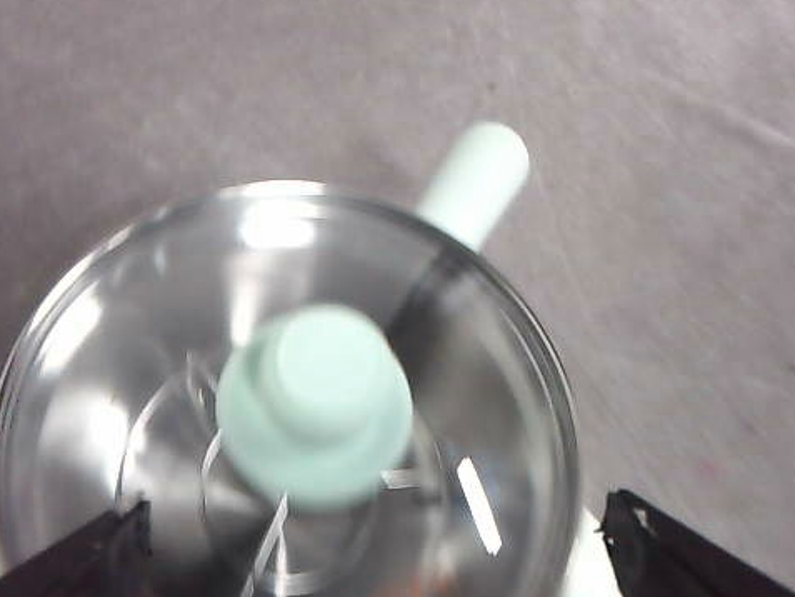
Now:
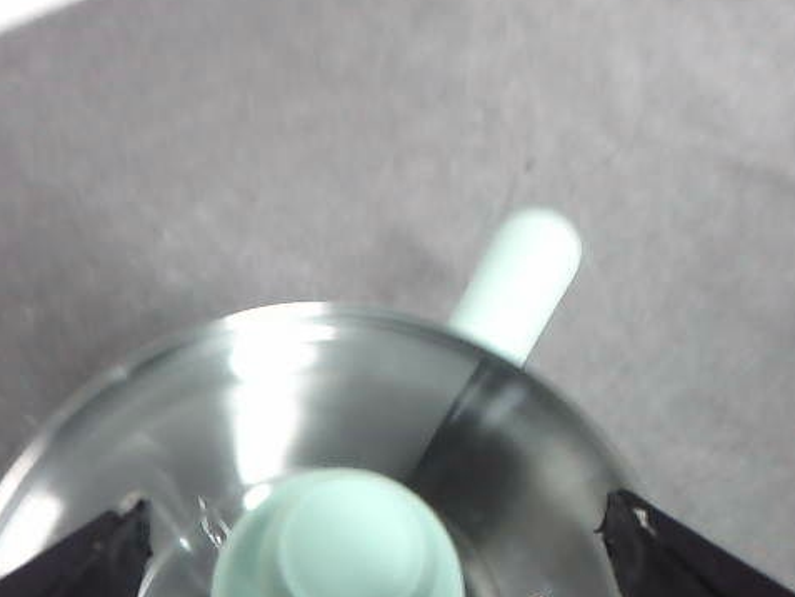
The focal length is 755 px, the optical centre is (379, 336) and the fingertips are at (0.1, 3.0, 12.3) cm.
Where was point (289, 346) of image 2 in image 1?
[276, 219]
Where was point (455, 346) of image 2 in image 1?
[423, 231]
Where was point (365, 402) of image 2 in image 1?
[337, 279]
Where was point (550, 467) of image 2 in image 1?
[495, 349]
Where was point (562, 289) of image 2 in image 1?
[510, 198]
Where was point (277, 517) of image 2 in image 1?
[274, 337]
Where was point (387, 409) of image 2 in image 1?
[356, 287]
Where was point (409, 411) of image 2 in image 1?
[374, 290]
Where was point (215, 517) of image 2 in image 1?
[202, 371]
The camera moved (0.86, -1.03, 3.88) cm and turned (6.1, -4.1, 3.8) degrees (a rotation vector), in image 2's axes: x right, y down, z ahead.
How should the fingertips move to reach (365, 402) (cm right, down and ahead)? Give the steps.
In image 1: (337, 279)
Lens distortion: small
Corrected for the turn = (337, 279) rotated by (-6.1, 4.1, -3.8) degrees = (390, 361)
Parallax in y = 361 - 402 = -41 px
Pixels from centre = 361 - 336 = 25 px
Depth = (focal length * move down - pixels from centre * move ahead) / parallax = (755 * (-1.03) - 25 * 3.88) / (-41) = (-777.65 - 97) / (-41) = -874.65 / (-41) = 21.3 cm
Right of the camera = (x - centre x) * depth / focal length = (365 - 379) * 21.3 / 755 = -0.4 cm
Down from the camera = (y - centre y) * depth / focal length = (402 - 336) * 21.3 / 755 = 1.9 cm
Offset = (right, down, depth) - fingertips = (-0.4, 1.9, 21.3) - (0.1, 3.0, 12.3) = (-0.5, -1.1, 9.0) cm
Between the fingers? no
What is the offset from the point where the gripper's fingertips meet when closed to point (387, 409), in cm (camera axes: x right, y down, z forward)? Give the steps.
In image 1: (356, 287)
Lens distortion: small
Corrected for the turn = (356, 287) rotated by (-6.1, 4.1, -3.8) degrees = (410, 367)
Parallax in y = 367 - 409 = -42 px
Pixels from centre = 367 - 336 = 31 px
Depth = (focal length * move down - pixels from centre * move ahead) / parallax = (755 * (-1.03) - 31 * 3.88) / (-42) = (-777.65 - 120.28) / (-42) = -897.93 / (-42) = 21.4 cm
Right of the camera = (x - centre x) * depth / focal length = (387 - 379) * 21.4 / 755 = 0.2 cm
Down from the camera = (y - centre y) * depth / focal length = (409 - 336) * 21.4 / 755 = 2.1 cm
Offset = (right, down, depth) - fingertips = (0.2, 2.1, 21.4) - (0.1, 3.0, 12.3) = (0.1, -0.9, 9.1) cm
Between the fingers? no
